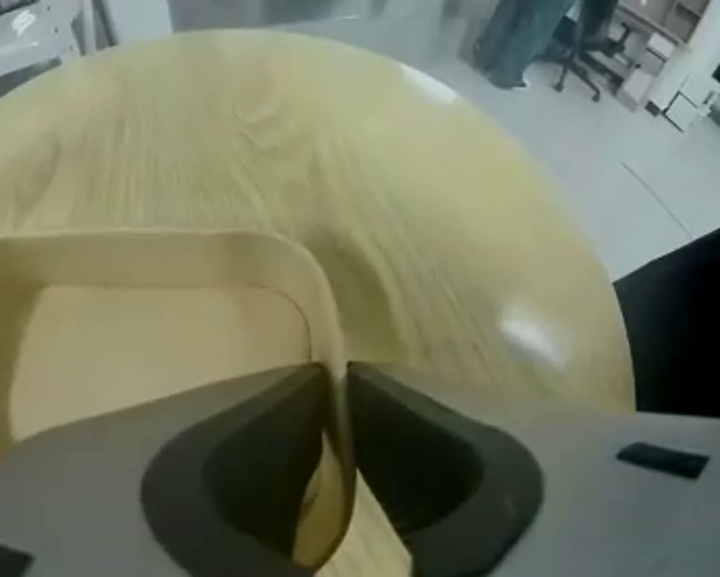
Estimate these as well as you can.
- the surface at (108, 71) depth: 21cm.
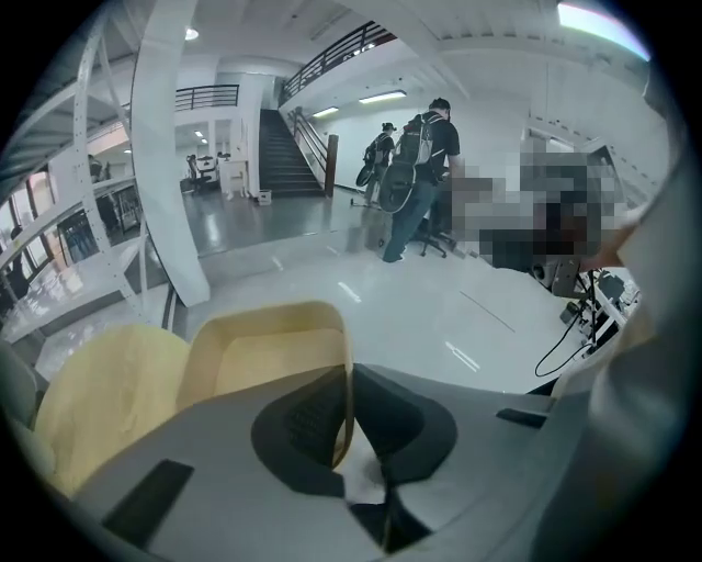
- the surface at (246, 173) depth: 263cm.
